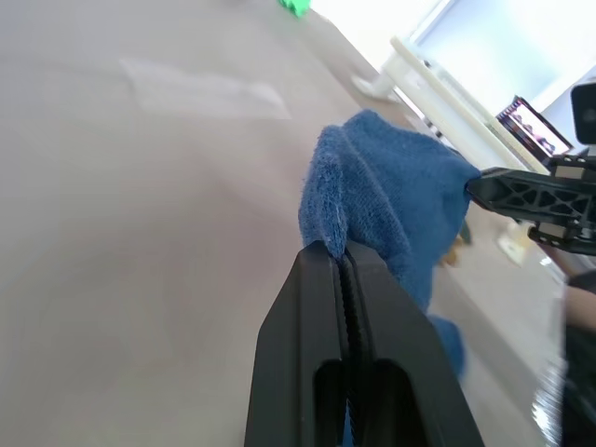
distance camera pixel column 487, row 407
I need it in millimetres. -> Somewhere near 286 mm.
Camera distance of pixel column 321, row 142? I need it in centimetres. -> It's 12.4 cm away.
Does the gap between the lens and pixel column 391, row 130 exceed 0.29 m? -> No.
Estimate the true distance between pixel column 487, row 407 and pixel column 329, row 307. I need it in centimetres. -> Best guess: 29.2 cm.
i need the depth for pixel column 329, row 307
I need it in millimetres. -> Somewhere near 68 mm.
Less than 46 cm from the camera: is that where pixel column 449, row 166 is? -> Yes.
